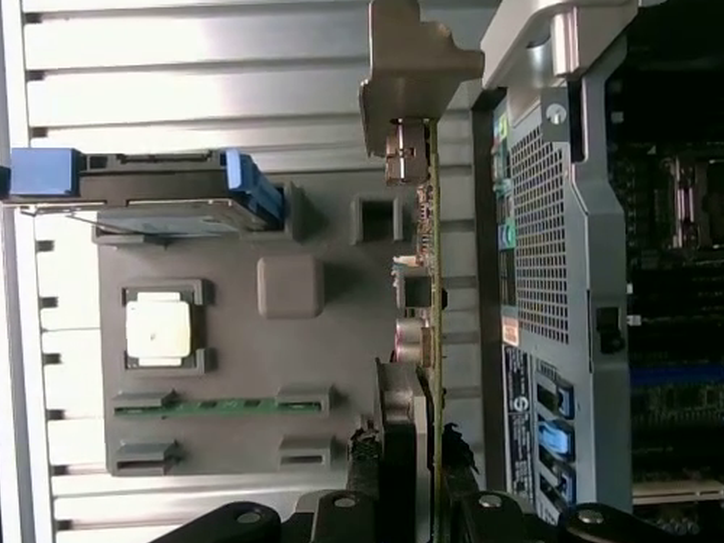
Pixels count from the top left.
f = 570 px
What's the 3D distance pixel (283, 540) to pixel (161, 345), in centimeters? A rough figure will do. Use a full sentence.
The real-world distance between pixel (283, 540) and pixel (161, 345) is approximately 31 cm.
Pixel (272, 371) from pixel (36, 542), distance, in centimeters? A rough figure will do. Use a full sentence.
The distance of pixel (272, 371) from pixel (36, 542) is about 21 cm.
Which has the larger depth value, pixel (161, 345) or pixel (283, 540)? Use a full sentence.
Of pixel (161, 345) and pixel (283, 540), the one farther from the camera is pixel (161, 345).
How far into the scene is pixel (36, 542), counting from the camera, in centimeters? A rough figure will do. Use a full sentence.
The camera depth at pixel (36, 542) is 41 cm.
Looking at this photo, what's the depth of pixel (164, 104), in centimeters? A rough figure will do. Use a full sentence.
From the lens, pixel (164, 104) is about 41 cm away.
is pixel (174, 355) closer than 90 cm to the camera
yes
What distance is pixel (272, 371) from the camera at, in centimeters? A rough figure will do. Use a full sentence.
In camera coordinates, pixel (272, 371) has a depth of 40 cm.
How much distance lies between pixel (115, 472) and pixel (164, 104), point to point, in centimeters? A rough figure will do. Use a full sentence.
Pixel (115, 472) and pixel (164, 104) are 25 cm apart.
